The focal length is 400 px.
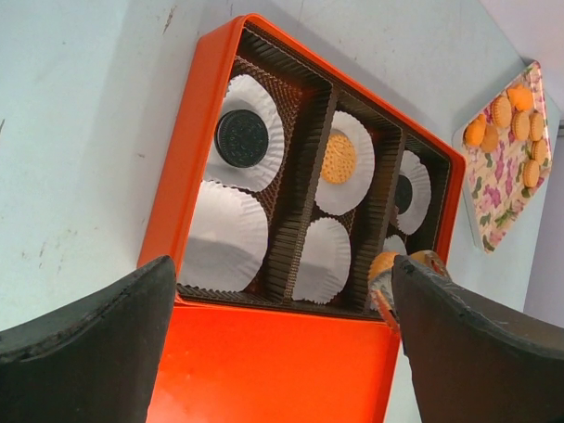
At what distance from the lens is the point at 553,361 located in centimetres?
5.8

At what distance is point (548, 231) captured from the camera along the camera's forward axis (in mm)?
809

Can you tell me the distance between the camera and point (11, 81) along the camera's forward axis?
233mm

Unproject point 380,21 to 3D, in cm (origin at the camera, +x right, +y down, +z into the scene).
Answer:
(10.7, -20.5, 43.0)

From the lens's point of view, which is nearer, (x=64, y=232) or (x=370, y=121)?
(x=64, y=232)

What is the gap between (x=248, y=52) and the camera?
1.020 feet

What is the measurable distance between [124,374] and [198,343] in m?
0.230

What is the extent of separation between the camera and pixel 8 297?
240 mm

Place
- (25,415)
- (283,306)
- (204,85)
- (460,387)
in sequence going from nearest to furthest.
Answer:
(25,415) → (460,387) → (204,85) → (283,306)

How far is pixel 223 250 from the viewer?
0.326m

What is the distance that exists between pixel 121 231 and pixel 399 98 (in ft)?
1.118

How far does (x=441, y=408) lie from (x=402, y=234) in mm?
371

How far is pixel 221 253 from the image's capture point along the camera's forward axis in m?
0.325

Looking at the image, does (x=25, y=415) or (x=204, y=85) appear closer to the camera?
(x=25, y=415)

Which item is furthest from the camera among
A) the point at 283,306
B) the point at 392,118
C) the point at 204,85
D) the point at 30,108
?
the point at 392,118

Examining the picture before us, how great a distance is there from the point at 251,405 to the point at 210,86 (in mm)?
277

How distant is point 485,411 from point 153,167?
0.856ft

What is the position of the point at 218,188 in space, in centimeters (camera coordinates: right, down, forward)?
(-4.8, -1.7, 30.3)

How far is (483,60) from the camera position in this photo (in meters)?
0.577

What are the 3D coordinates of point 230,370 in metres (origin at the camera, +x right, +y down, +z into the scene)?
(-0.045, 0.138, 0.342)

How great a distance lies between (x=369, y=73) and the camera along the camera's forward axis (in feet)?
1.400

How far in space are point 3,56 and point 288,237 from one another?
22.3 centimetres

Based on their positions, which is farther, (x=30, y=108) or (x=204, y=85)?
(x=204, y=85)
